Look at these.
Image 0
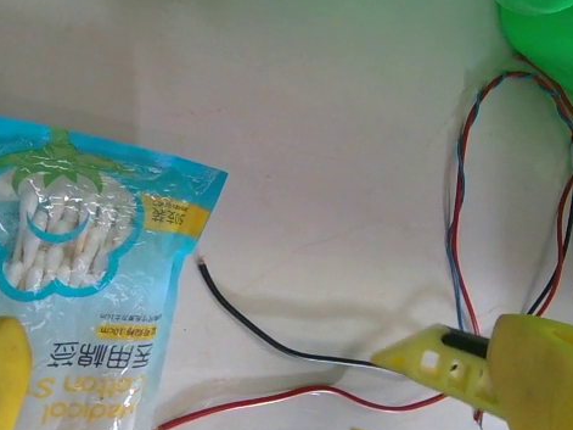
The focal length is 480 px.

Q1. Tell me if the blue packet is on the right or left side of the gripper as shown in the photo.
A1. left

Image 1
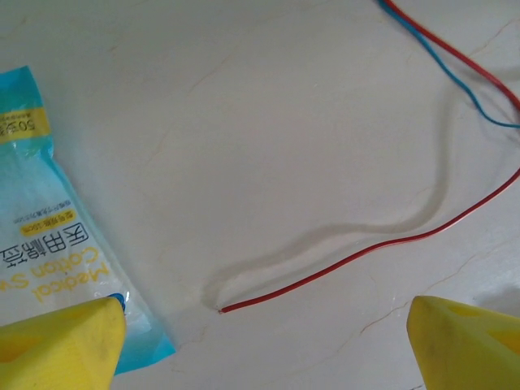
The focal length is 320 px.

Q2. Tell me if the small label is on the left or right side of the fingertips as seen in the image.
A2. left

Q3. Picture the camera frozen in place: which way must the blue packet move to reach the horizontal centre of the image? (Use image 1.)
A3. right

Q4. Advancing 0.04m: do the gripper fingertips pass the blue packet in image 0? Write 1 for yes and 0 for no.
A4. 0

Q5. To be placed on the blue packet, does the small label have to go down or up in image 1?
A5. down

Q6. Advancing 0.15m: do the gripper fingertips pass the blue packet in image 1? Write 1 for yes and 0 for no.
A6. 1

